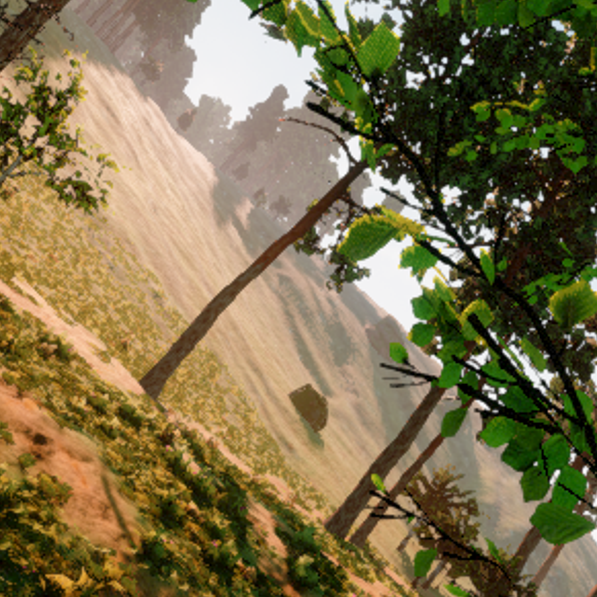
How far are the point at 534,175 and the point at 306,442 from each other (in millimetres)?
25240

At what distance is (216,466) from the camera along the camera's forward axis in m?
15.7

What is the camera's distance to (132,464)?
1053cm

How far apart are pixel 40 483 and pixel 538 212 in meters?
26.0

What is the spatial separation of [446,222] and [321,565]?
1125 cm

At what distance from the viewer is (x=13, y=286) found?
18.3 metres

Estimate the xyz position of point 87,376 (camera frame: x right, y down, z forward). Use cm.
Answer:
(-460, 177, 1409)

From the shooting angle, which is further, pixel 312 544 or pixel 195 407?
pixel 195 407

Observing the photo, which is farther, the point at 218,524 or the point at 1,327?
the point at 1,327

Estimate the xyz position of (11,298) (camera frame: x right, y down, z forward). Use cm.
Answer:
(-709, 11, 1626)

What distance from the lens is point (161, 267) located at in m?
42.8

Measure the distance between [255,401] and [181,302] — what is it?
7930 mm

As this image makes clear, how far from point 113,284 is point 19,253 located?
28.6ft

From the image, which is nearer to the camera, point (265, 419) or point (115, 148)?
point (265, 419)

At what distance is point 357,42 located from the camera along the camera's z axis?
4.03m

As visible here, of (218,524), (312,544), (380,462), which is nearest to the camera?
(218,524)

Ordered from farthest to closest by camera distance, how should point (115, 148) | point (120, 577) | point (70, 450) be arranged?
1. point (115, 148)
2. point (70, 450)
3. point (120, 577)

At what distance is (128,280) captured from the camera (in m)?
35.7

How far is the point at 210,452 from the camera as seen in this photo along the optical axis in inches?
691

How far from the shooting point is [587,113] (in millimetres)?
26287

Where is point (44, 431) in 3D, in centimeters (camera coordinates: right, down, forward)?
(-363, 194, 909)

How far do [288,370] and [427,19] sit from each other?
172 ft

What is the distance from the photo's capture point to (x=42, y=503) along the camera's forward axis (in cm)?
743
